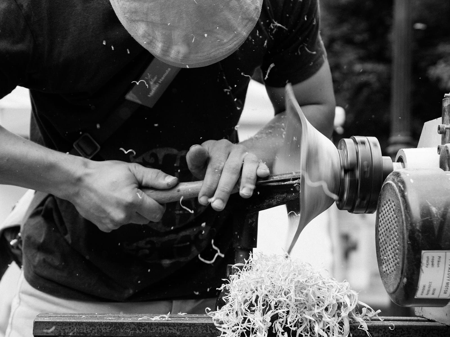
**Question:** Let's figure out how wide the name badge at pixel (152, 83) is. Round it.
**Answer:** Approx. 5 cm

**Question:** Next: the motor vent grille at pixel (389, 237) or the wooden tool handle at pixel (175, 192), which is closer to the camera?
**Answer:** The motor vent grille

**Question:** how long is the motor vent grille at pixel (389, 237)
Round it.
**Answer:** Approx. 11 cm

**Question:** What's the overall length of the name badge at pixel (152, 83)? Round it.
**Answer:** Approx. 9 cm

